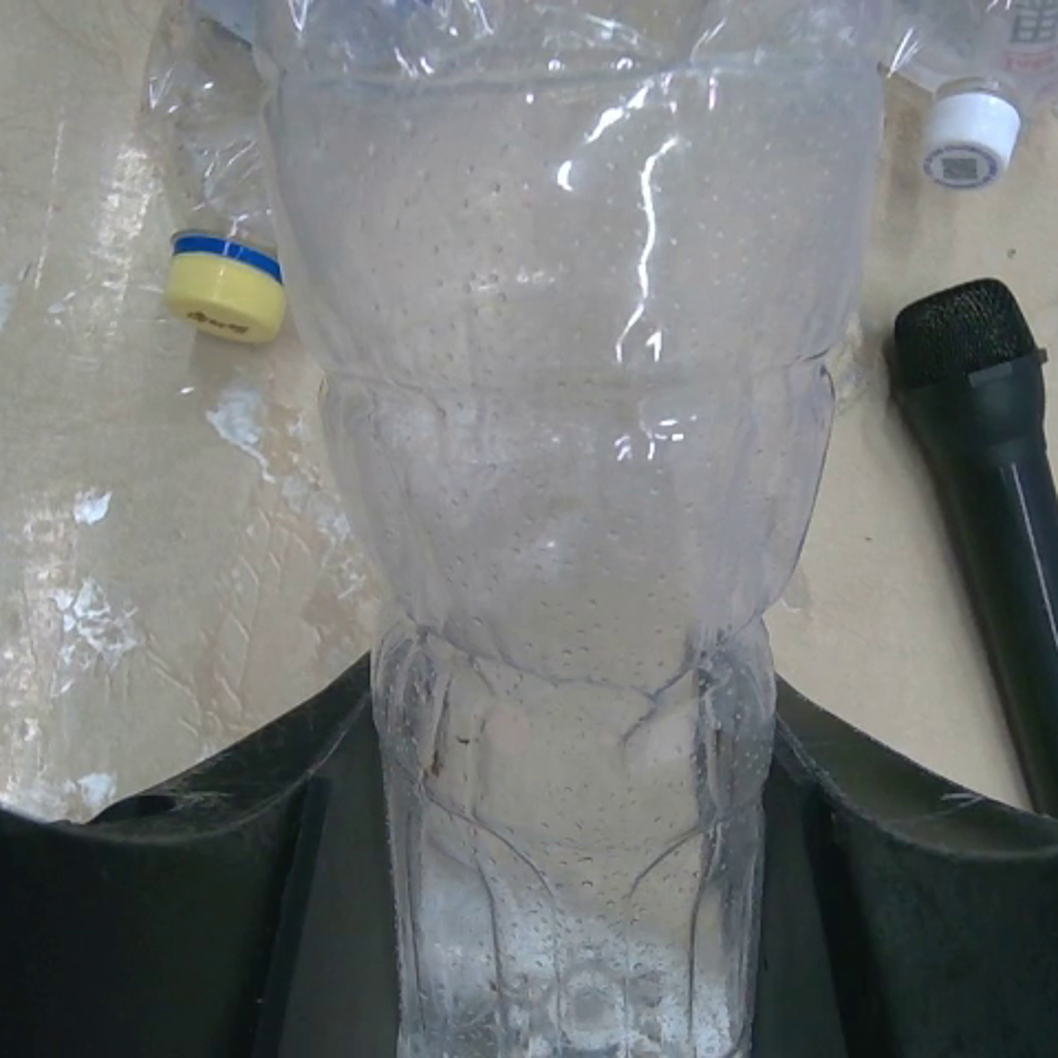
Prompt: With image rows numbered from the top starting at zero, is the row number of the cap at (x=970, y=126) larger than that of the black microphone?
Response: no

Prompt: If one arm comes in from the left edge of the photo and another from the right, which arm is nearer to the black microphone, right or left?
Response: right

